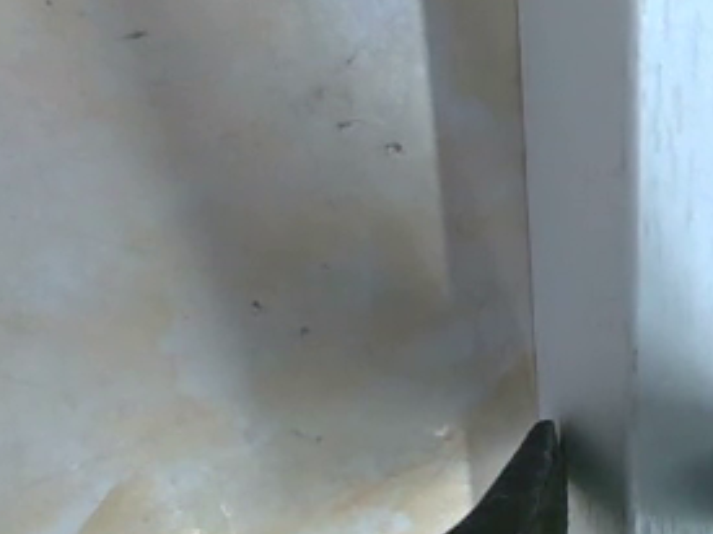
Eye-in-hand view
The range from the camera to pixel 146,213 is 12.2 cm.
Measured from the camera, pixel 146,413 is 13.4 cm away.
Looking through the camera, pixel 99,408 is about 13.1 cm away.
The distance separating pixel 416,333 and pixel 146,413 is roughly 3.1 cm.
